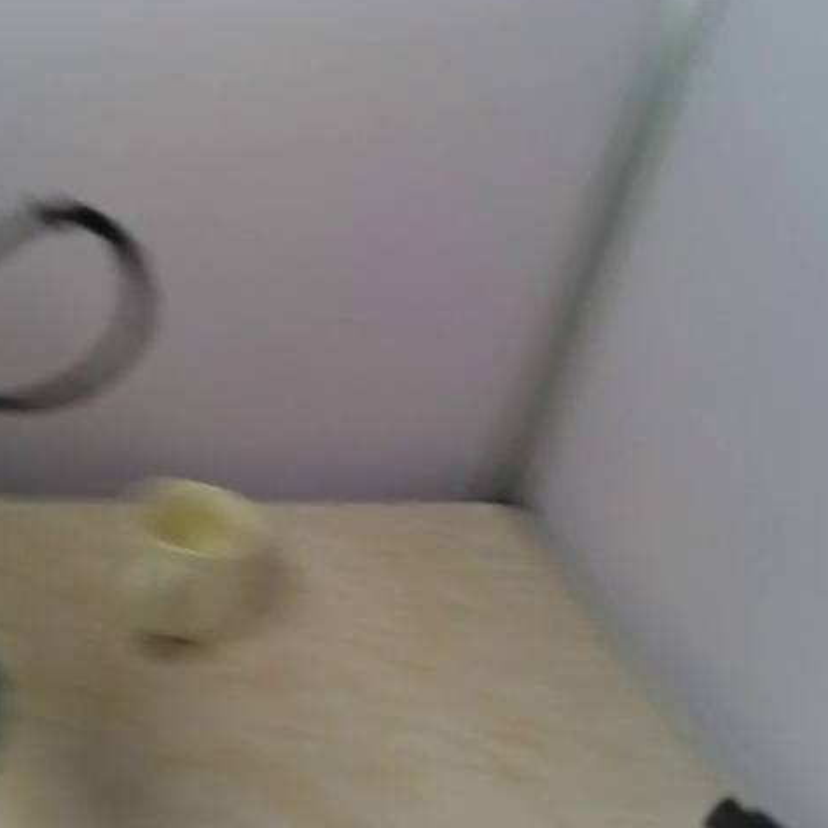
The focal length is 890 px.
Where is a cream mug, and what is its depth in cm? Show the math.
Location: (210, 579)
Endpoints: (178, 638), (200, 483)
Span in the image = sqrt((200 - 178)^2 + (638 - 483)^2) = 157 px
Actual span ≈ 12.3 cm
Depth = focal length * actual span / span in the image = 890 * 12.3 / 157 = 69.7 cm
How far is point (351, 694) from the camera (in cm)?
66.1
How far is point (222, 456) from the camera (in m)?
0.871
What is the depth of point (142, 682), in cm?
62.1
